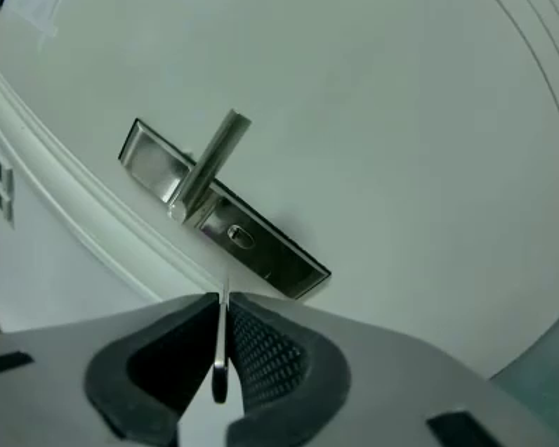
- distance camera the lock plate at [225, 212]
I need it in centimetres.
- Around 25.6cm.
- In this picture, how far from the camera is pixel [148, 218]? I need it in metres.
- Around 0.278m.
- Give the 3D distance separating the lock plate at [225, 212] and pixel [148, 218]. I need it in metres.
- Around 0.132m.
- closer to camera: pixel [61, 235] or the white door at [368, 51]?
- The white door at [368, 51].
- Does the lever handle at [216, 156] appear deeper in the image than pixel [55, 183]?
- No.
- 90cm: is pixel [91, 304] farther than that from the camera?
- No.
